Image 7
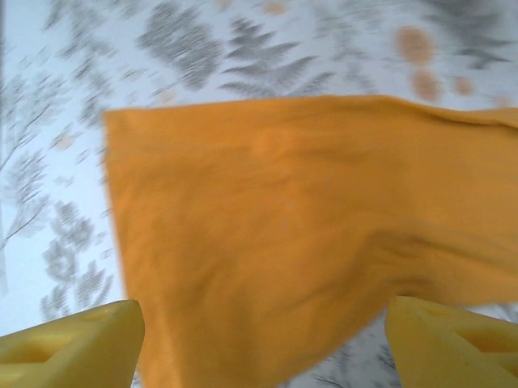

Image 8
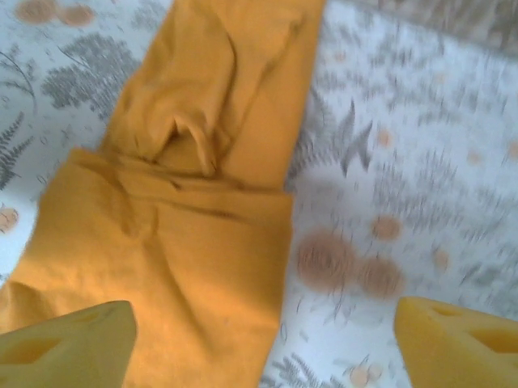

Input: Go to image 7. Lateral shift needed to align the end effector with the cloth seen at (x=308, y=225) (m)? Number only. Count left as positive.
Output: -0.031
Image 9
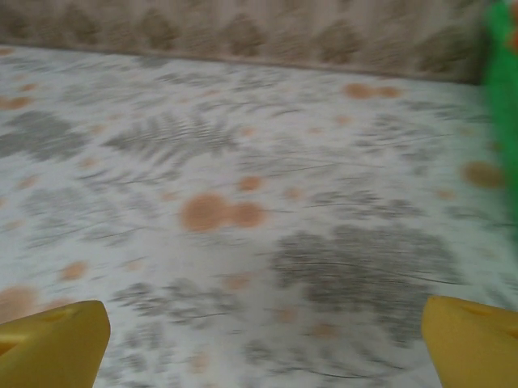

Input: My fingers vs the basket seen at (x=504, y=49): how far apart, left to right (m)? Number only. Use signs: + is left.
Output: -0.238
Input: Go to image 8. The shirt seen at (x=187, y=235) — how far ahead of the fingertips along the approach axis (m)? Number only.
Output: 0.099
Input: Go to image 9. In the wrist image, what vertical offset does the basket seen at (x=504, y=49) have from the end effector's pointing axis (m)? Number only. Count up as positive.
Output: 0.071
